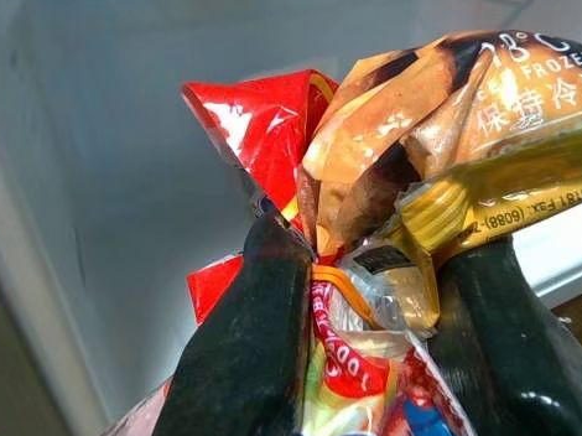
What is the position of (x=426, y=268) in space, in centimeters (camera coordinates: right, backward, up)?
(2.0, -7.3, -0.7)

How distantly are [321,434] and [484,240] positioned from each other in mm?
34

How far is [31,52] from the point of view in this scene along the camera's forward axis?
0.245 meters

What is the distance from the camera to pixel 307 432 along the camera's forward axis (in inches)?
2.56

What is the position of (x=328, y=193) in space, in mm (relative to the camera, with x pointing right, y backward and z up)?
(6, -78, 4)

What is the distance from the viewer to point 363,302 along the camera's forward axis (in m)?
0.075

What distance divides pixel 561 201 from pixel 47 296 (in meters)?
0.167

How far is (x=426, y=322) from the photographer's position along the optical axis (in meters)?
0.073

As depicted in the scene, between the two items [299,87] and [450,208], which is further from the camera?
[299,87]

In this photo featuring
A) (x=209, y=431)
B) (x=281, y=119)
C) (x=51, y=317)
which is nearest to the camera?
(x=209, y=431)

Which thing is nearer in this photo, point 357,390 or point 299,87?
point 357,390

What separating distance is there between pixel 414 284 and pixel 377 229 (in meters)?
0.010

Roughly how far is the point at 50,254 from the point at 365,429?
0.515 ft

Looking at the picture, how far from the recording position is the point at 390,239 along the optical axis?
0.250ft

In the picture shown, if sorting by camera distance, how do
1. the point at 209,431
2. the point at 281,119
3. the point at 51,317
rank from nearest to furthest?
the point at 209,431, the point at 281,119, the point at 51,317

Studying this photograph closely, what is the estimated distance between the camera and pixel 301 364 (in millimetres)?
66

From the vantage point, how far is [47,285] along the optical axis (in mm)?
179

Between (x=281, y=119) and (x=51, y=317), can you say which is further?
(x=51, y=317)

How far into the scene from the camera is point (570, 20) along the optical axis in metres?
0.343

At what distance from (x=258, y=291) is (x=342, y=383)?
16mm

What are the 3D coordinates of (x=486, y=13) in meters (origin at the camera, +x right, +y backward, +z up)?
(0.158, -0.389, 0.166)

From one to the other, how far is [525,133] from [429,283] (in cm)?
2.6

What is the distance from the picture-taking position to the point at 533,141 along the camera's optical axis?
2.62 inches
